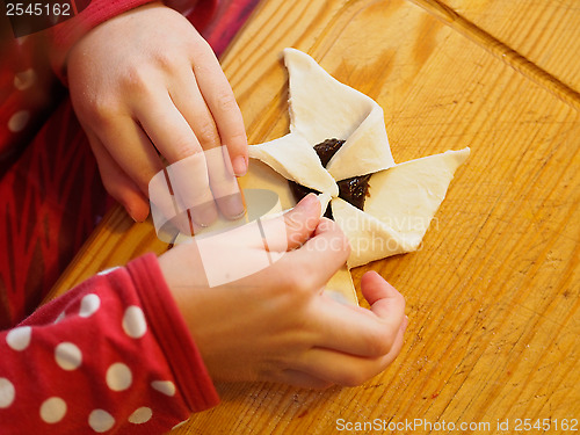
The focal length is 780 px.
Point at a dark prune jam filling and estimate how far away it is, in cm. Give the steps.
Pixel: (346, 186)
Edge pixels: (314, 150), (364, 198)
Size in pixels = √((364 - 314)² + (198 - 150)²) = 69 px
Actual size ≈ 2.7 cm
Distance = focal length · actual size / size in pixels = 780 · 2.7 / 69 = 30.5 cm
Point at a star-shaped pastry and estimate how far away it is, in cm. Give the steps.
Pixel: (354, 160)
Edge pixels: (284, 51), (421, 239)
Size in pixels = √((421 - 284)² + (239 - 51)²) = 233 px
Actual size ≈ 9.1 cm
Distance = focal length · actual size / size in pixels = 780 · 9.1 / 233 = 30.5 cm
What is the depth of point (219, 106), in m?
0.295
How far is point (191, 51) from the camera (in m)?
0.299
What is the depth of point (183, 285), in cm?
25.8
